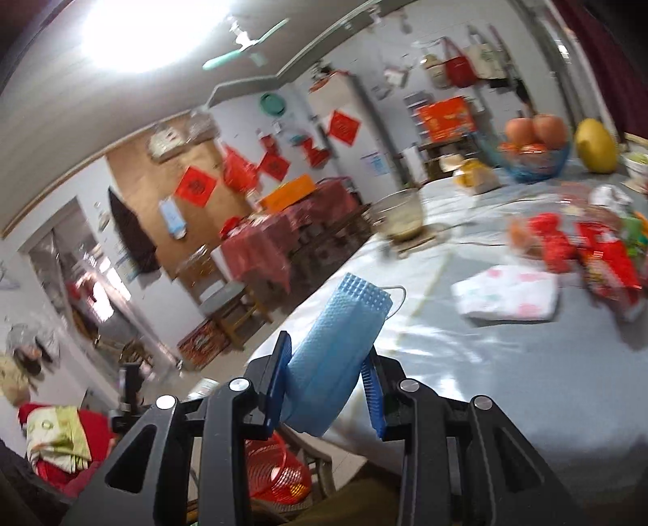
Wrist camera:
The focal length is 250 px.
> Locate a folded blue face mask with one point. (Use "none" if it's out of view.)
(335,352)
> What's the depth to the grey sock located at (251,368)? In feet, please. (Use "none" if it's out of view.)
none
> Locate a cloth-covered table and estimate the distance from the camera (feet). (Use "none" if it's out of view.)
(506,364), 0.5 feet
